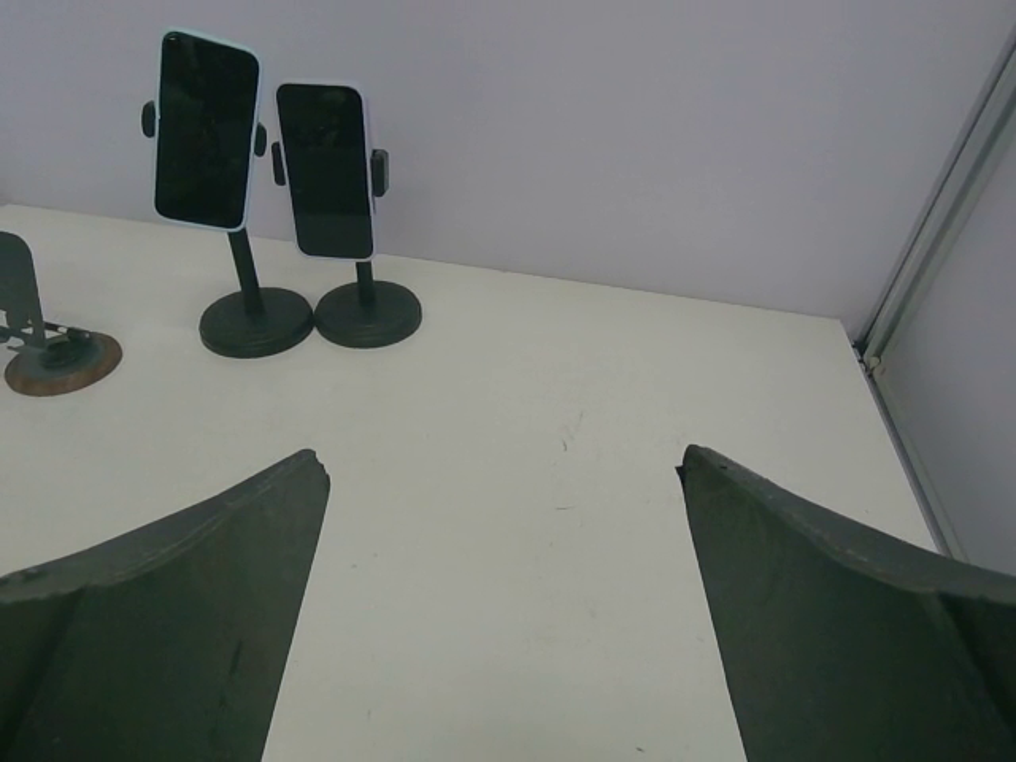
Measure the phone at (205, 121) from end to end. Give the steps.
Physical span ≈ 14.7 cm
Edges: (196, 224), (213, 38)
Span in the image = √((213 - 196)² + (224 - 38)²) = 187 px
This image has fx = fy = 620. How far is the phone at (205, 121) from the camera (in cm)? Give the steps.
Distance = focal length · physical span / span in the image = 620 · 14.7 / 187 = 48.7 cm
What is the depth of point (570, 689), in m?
0.370
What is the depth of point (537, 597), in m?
0.417
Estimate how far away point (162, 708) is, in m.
0.080
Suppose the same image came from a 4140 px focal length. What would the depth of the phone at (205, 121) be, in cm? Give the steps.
Distance = focal length · physical span / span in the image = 4140 · 14.7 / 187 = 325.4 cm
